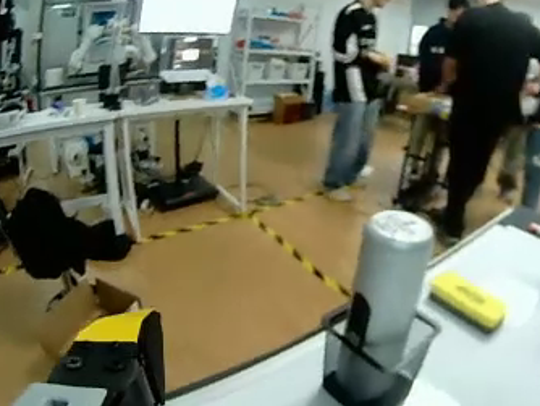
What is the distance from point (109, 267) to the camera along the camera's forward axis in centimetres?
169.6

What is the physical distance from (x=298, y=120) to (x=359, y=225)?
2850 mm

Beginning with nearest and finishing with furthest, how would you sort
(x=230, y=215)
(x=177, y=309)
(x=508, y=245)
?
(x=508, y=245), (x=177, y=309), (x=230, y=215)

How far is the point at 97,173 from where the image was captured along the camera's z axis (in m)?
2.642

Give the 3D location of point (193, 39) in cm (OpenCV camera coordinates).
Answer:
(-54.1, -99.8, 197.5)

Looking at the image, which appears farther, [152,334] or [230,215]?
[230,215]

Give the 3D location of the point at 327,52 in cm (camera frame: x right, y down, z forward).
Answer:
(83.2, -238.9, 503.4)

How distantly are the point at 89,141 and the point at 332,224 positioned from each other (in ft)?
7.802

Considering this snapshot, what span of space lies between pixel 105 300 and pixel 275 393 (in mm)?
1160

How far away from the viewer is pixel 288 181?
281.1cm

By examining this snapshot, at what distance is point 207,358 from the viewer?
1235 millimetres

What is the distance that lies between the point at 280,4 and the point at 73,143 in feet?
11.396

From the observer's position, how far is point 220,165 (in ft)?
10.178

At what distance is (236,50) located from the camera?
14.504 feet

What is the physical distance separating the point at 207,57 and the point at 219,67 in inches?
109.28

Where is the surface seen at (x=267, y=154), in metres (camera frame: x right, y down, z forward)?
(-0.029, -0.478, 3.404)

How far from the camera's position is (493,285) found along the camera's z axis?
43.3 cm

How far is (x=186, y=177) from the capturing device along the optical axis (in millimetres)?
2726

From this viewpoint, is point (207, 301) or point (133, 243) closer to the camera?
point (207, 301)

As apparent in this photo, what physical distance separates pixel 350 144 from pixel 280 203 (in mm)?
646

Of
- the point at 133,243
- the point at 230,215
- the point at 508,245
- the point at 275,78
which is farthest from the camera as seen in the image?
the point at 275,78

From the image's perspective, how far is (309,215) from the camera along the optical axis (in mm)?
2294
